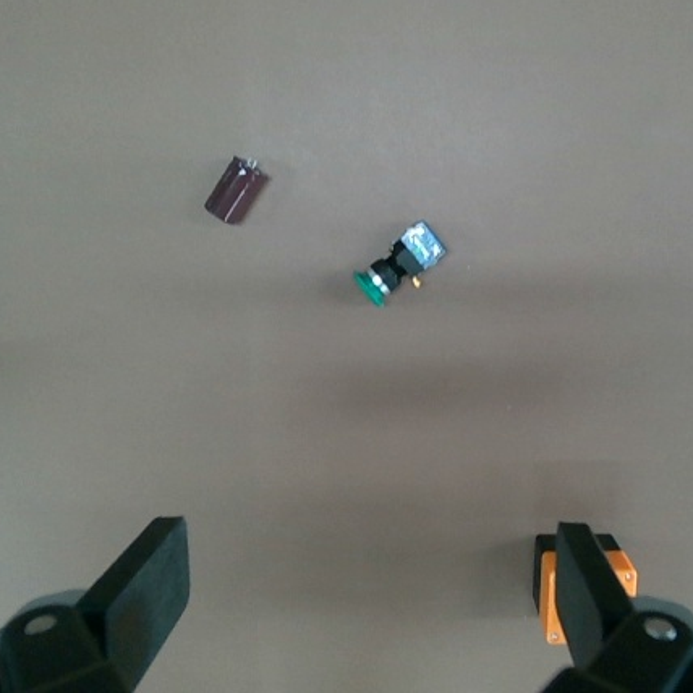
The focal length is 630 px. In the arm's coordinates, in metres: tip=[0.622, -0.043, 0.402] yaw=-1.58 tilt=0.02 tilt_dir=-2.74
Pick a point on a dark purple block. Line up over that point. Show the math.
Dark purple block: at (243, 182)
Where the gripper would land: (397, 312)
Offset right in the image ≈ -0.126 m
Offset up in the image ≈ 0.115 m
Image right, in the arm's axes = (cos(yaw), sin(yaw)) = (cos(-1.58), sin(-1.58)) = (-0.009, -1.000)
Image up, in the arm's axes = (-sin(yaw), cos(yaw)) = (1.000, -0.009)
Move = offset right × image right + offset up × image up = -0.126 × (-0.009, -1.000) + 0.115 × (1.000, -0.009) = (0.116, 0.125) m
Goal = tip + move = (0.622, -0.043) + (0.116, 0.125) = (0.738, 0.082) m
Distance to move = √(0.116² + 0.125²) = 0.171 m
Lined up before the move (within 0.02 m)? 0.171 ≥ 0.02, so no
